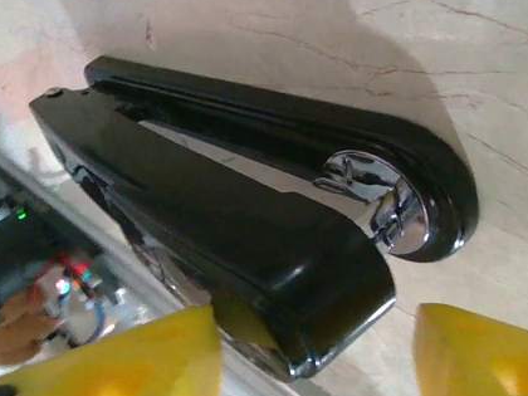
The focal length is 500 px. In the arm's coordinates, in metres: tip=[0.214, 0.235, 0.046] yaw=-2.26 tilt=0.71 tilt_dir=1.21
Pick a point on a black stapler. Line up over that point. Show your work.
Black stapler: pixel (253, 231)
Spot straight below the gripper: (317, 331)
Offset right in the image: about -0.017 m
Offset up in the image: about 0.016 m
Image right, in the arm's axes = (cos(yaw), sin(yaw)) = (cos(-2.26), sin(-2.26)) = (-0.636, -0.772)
Image up, in the arm's axes = (-sin(yaw), cos(yaw)) = (0.772, -0.636)
Move = offset right * image right + offset up * image up = -0.017 * (-0.636, -0.772) + 0.016 * (0.772, -0.636) = (0.023, 0.003) m
Target = tip + move = (0.214, 0.235) + (0.023, 0.003) = (0.237, 0.238) m
Length of the move = sqrt(0.023^2 + 0.003^2) = 0.023 m
Already lined up (within 0.02 m)? 0.023 >= 0.02, so no
